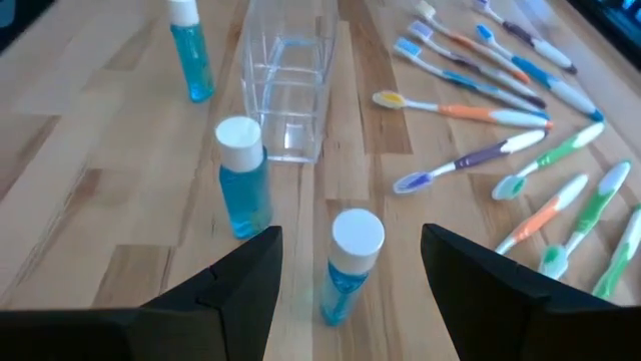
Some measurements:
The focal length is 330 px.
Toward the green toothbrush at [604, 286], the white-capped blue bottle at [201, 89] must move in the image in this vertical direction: down.
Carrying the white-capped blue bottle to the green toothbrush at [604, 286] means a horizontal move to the right in the frame.
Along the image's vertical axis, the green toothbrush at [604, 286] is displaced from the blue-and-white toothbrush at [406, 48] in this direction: down.
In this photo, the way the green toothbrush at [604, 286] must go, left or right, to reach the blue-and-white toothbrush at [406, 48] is left.
